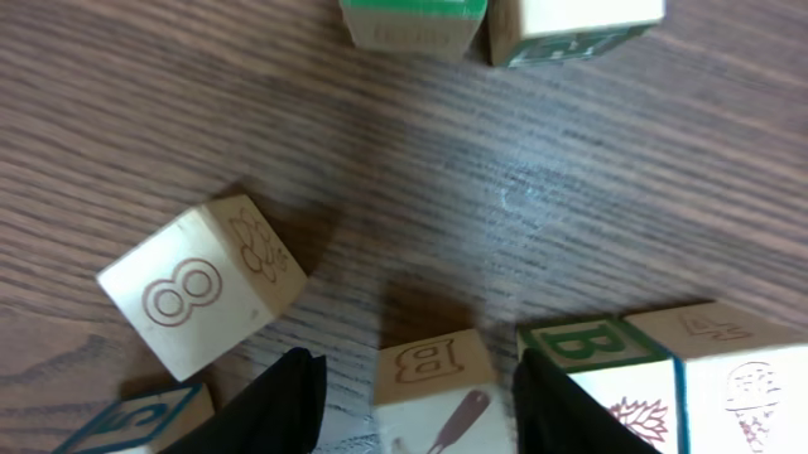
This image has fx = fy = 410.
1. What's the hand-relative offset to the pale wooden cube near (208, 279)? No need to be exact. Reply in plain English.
4 cm left, 2 cm up and 1 cm forward, relative to the hand.
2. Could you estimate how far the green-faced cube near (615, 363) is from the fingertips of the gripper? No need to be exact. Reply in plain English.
5 cm away.
